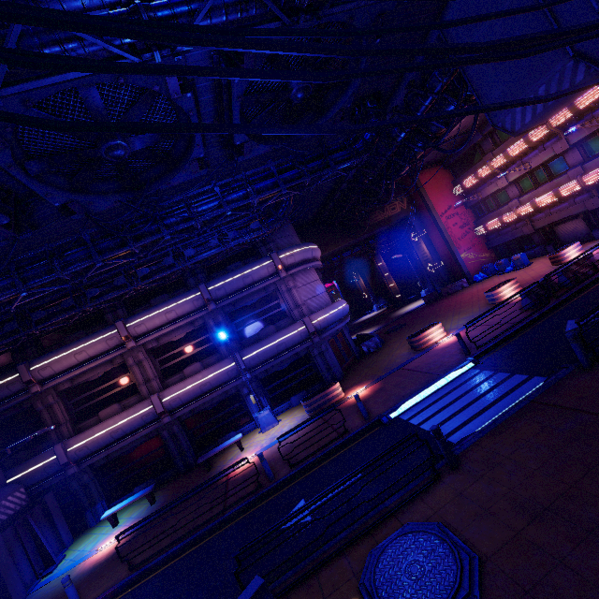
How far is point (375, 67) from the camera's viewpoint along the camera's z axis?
1.34 m

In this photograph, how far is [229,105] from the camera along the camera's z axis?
922 centimetres

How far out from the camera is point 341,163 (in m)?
13.1

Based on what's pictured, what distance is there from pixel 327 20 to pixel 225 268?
46.7ft

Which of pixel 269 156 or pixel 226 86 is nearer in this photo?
pixel 226 86

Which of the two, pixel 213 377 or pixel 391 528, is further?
pixel 213 377

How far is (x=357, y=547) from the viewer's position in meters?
6.49

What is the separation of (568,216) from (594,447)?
25.0m

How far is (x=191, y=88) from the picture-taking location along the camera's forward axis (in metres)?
7.81

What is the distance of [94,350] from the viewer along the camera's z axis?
54.4ft

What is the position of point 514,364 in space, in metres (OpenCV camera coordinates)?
(7.95, 2.41, 11.09)

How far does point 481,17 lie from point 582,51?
34.9 ft

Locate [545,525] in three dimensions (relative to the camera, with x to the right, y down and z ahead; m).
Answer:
(4.15, 3.82, 5.06)

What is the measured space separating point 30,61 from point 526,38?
6.43 feet

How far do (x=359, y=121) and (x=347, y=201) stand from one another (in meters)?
11.7

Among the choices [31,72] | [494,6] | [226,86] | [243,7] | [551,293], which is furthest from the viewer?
[551,293]

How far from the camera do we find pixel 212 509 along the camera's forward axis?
36.9ft

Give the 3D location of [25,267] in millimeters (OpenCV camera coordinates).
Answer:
(-9790, -1155, 10711)

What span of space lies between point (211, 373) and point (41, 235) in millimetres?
10260

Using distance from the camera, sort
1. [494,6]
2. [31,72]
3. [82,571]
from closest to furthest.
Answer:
[31,72] < [494,6] < [82,571]

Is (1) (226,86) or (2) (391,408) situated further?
(2) (391,408)

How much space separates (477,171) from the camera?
27.5 metres

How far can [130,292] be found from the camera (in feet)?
49.9
